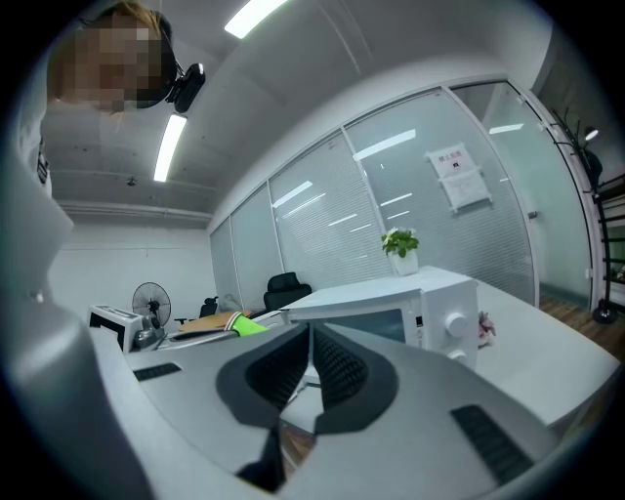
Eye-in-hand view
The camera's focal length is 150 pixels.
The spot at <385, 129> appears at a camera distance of 998 millimeters.
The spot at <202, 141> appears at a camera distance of 1851 millimeters.
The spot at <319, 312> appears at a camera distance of 337 millimeters.
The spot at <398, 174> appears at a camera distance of 976 millimeters.
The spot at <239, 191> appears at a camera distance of 2125 millimeters.
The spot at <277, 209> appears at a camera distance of 1654 millimeters.
